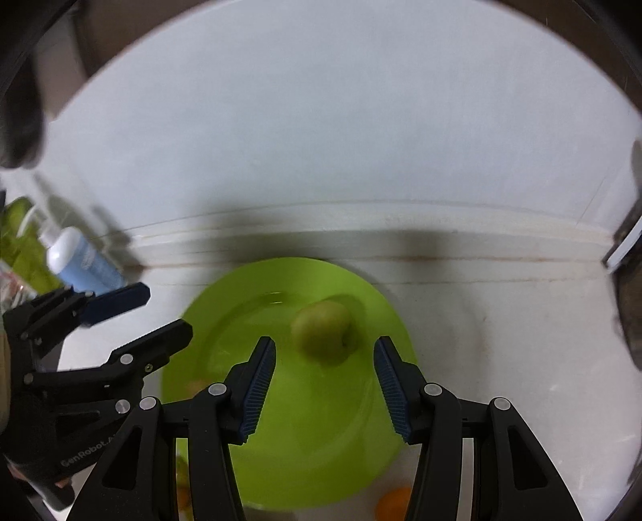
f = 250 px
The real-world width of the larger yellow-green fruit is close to 5 cm.
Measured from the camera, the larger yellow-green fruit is 17 cm away.
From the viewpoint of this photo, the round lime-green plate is 16 cm away.
